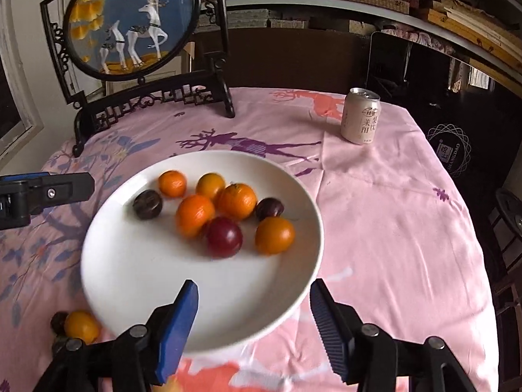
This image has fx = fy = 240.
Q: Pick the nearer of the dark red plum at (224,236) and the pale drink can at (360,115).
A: The dark red plum is closer to the camera.
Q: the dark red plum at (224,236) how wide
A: Roughly 3.6 centimetres.
